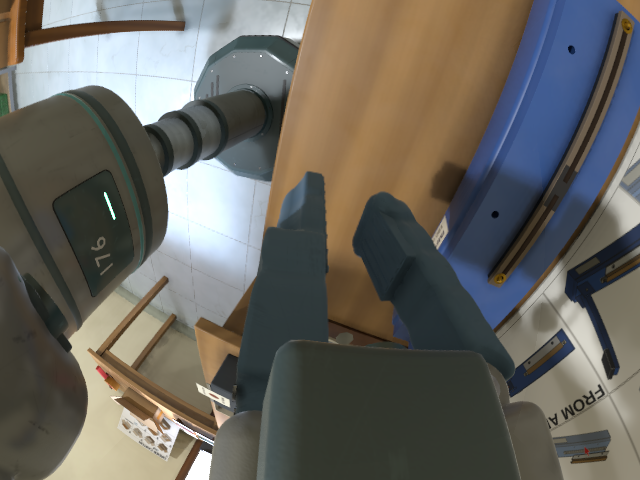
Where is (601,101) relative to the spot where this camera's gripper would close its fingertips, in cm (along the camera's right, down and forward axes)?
(16.1, -5.9, -5.8)

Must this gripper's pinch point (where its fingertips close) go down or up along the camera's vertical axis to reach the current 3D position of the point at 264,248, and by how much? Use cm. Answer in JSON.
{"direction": "down", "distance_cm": 2.3}

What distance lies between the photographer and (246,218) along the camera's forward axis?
1.345 meters

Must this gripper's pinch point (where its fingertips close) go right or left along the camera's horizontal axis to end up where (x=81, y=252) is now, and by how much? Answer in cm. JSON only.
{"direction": "left", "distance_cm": 26.9}

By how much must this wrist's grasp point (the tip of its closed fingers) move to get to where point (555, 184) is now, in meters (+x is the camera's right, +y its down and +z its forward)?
(0.143, -0.013, -0.020)

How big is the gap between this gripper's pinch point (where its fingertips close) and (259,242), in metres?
1.293

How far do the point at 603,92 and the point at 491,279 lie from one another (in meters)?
0.148

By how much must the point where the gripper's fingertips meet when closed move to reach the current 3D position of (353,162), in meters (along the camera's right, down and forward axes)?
(0.029, -0.045, 0.083)

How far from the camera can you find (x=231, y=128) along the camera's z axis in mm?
658

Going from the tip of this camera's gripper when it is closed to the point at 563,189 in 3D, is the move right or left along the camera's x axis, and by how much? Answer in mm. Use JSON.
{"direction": "right", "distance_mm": 150}

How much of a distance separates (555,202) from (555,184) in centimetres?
1.2

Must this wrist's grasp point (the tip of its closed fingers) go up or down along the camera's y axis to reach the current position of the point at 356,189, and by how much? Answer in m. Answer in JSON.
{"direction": "up", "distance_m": 0.024}

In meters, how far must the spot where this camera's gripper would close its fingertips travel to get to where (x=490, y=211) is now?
0.113

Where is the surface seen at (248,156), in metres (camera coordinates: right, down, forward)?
(-0.245, -0.286, 0.931)

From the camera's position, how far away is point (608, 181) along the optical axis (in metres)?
0.161

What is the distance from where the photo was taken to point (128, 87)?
1099 millimetres

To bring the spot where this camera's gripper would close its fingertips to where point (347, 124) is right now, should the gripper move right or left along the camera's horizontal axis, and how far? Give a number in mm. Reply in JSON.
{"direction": "right", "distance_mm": 23}

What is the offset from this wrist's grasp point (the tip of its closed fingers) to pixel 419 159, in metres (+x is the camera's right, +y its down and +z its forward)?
(0.081, -0.045, 0.066)

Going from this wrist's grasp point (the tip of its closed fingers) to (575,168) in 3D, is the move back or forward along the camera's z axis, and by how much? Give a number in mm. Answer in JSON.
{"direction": "back", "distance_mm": 30}
